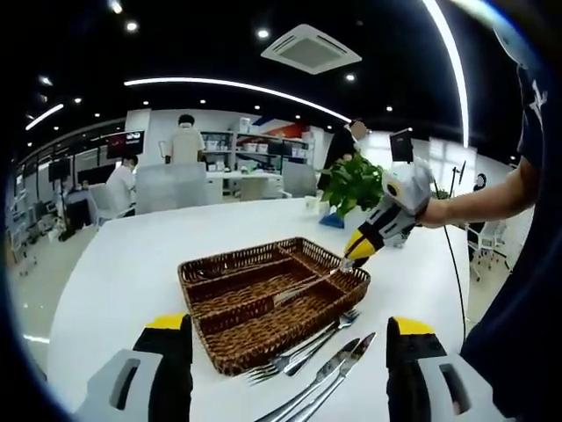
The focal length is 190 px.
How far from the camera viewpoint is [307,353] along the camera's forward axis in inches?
9.37

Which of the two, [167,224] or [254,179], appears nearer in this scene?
[167,224]

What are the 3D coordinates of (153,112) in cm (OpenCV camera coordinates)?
(-357.4, -298.2, 304.0)

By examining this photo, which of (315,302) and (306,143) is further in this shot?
(306,143)

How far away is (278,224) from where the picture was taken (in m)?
0.779

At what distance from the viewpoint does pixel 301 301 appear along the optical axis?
0.347 metres

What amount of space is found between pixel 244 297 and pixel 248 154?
4928 millimetres

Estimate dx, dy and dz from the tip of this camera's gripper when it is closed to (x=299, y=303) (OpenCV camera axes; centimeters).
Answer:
(1.6, 9.5, 21.7)

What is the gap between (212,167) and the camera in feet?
14.487

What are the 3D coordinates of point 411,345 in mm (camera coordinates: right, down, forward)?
(58, 57, 63)

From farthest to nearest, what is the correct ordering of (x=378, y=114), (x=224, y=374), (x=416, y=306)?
1. (x=378, y=114)
2. (x=416, y=306)
3. (x=224, y=374)

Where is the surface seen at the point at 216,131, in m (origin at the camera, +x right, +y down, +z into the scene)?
(-1.988, -2.559, 4.098)

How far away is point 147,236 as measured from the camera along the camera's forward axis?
1.722ft

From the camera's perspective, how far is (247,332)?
26.1 centimetres

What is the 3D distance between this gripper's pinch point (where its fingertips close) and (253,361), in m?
0.154

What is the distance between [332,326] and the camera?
0.966ft

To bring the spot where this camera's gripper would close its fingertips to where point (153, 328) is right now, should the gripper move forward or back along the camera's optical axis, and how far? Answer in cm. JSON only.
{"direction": "back", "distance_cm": 5.8}

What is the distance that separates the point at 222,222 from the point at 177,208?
1.280 ft

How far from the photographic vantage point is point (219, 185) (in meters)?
2.485

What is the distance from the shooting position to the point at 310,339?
265 millimetres

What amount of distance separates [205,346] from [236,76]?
3.972m

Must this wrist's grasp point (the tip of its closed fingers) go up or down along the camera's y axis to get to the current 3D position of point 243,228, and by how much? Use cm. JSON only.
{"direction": "up", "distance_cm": 5.3}

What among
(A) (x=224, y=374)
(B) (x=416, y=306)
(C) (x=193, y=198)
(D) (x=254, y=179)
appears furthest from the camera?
(D) (x=254, y=179)

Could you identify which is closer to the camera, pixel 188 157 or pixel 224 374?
pixel 224 374

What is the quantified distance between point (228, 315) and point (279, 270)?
0.179 metres

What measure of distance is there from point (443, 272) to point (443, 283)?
0.078 metres

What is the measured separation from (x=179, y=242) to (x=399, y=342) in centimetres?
62.6
